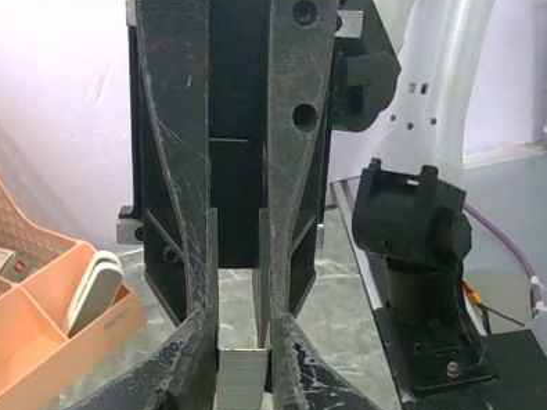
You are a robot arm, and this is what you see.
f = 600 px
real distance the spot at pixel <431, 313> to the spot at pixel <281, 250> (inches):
15
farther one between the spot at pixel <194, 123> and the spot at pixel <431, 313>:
spot at pixel <431, 313>
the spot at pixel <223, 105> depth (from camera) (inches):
8
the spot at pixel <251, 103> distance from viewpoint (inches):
8
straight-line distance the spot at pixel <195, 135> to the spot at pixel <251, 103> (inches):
1
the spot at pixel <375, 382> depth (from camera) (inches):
19
